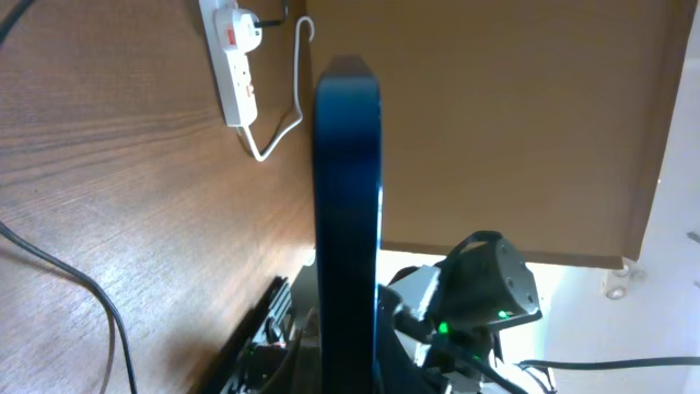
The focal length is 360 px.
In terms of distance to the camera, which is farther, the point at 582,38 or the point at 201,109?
the point at 582,38

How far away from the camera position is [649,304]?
80.40 inches

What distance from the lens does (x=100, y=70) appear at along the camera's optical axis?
30.5 centimetres

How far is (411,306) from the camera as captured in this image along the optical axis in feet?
0.646

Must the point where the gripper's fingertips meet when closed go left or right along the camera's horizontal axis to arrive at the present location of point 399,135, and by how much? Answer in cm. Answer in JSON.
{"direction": "right", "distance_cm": 12.6}

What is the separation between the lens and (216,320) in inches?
19.29

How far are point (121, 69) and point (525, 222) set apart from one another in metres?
0.921

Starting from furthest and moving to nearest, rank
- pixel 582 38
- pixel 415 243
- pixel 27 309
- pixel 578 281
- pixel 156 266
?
pixel 578 281
pixel 415 243
pixel 582 38
pixel 156 266
pixel 27 309

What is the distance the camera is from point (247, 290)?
57.9 centimetres

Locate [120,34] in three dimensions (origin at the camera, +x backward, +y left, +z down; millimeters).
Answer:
(-326, 213, -151)

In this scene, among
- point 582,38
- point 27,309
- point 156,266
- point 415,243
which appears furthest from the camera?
point 415,243

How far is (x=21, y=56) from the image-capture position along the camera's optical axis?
0.807 ft

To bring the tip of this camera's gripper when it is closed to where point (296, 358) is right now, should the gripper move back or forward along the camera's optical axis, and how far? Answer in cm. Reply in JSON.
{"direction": "back", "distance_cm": 3.0}

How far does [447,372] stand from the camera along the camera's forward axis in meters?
0.288

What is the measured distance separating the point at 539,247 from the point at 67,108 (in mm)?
1011

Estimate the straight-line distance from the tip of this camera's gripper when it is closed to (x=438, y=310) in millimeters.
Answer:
198

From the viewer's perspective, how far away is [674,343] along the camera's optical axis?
209.1 cm

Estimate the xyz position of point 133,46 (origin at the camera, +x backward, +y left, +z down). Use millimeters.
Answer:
(-342, 211, -147)

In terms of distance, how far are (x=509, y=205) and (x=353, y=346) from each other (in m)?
0.951

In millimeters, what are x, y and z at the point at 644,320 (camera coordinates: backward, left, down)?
(-2077, -1738, 722)

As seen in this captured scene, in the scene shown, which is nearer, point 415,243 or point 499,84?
point 499,84

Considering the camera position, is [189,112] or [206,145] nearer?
[189,112]

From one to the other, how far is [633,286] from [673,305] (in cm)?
25.1

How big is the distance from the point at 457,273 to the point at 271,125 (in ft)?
1.616

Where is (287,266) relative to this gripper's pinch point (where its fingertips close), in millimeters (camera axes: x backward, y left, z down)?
(-651, 133, 110)

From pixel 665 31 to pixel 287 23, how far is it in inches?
31.52

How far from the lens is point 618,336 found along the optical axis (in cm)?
214.0
